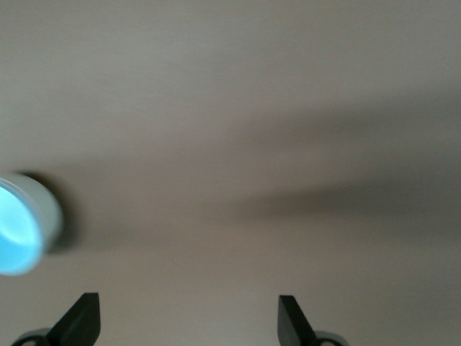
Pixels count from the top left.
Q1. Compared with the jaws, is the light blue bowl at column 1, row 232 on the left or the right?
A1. left

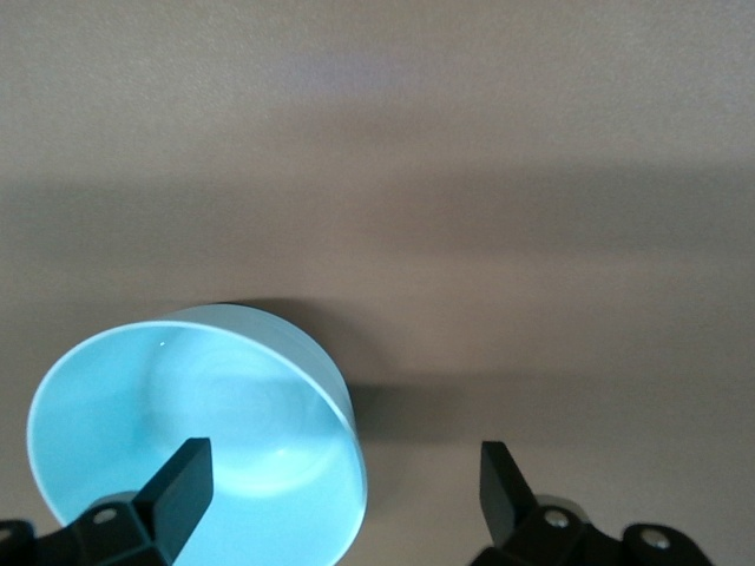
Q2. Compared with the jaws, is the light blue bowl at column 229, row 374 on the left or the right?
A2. left

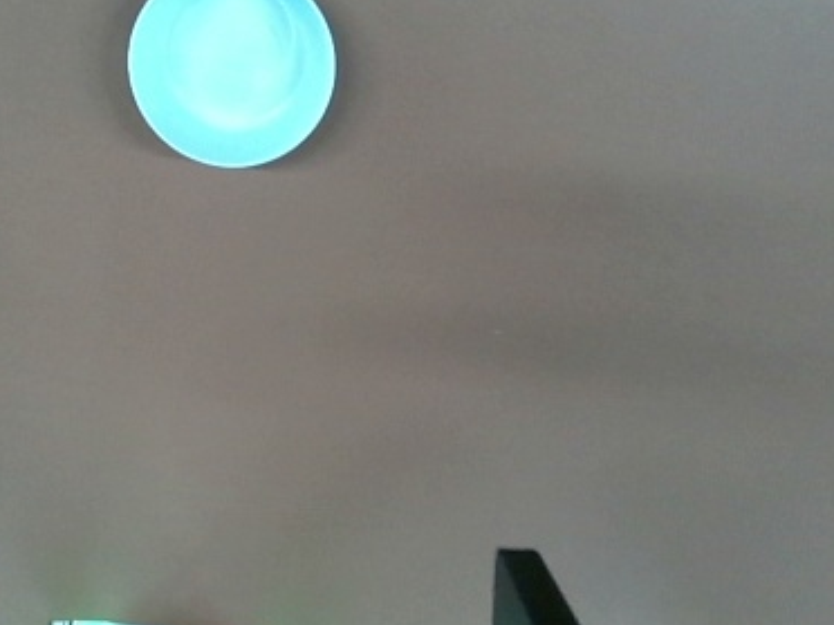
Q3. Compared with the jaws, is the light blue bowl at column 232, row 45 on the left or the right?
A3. left

